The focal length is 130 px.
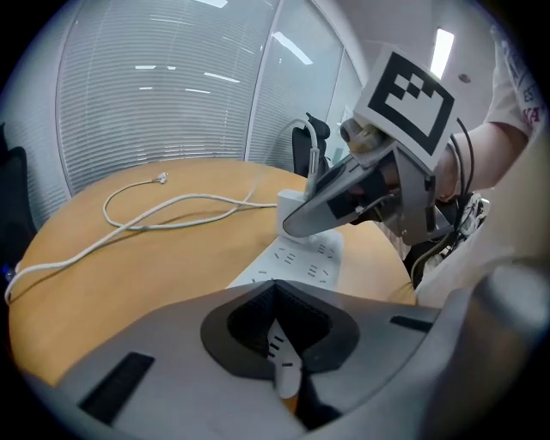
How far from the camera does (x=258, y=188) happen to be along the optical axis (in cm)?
37.6

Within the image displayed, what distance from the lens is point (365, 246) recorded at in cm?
23.5

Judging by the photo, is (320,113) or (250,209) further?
(320,113)

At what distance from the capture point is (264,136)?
86.0 cm

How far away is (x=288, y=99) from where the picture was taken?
792 millimetres

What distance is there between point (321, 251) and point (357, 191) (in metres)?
0.100

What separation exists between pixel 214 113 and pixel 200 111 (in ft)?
0.263

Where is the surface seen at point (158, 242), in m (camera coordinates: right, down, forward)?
(-0.160, 0.035, 0.142)

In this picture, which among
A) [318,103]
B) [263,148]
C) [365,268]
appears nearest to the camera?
[365,268]

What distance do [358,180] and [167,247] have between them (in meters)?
0.222

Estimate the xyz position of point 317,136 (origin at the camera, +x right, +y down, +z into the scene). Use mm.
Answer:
(364, -691, 959)

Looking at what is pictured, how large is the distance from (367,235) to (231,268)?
0.306 meters

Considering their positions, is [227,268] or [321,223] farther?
[227,268]

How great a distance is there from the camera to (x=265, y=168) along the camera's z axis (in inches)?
25.62

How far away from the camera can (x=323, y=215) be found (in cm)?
11.0

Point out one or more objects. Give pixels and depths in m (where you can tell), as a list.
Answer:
- charger (285, 205): 0.150 m
- strip (284, 357)

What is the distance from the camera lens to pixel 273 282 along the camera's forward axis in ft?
0.331

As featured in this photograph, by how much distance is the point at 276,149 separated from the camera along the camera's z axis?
101.7cm
